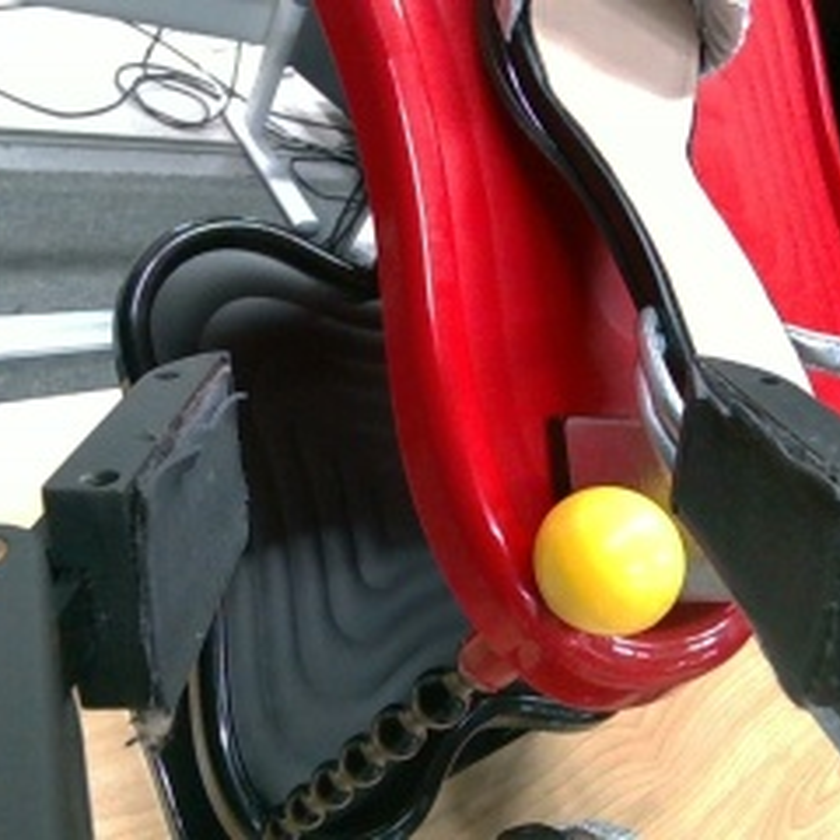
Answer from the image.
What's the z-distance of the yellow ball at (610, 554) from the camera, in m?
0.15 m
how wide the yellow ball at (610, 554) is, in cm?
3 cm
